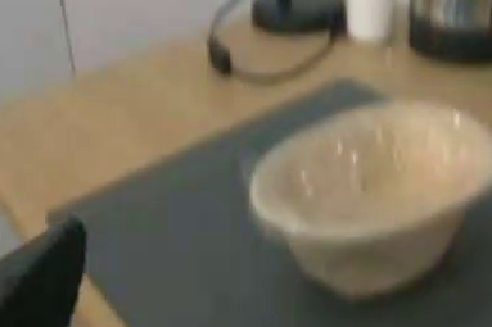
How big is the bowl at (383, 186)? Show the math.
True span ≈ 14.1 cm
Opposite edges: (319, 121), (447, 252)
Apparent span = √((447 − 319)² + (252 − 121)²) = 183 px
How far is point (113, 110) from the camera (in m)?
0.746
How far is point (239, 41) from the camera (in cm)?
90.9
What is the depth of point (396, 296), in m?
0.486
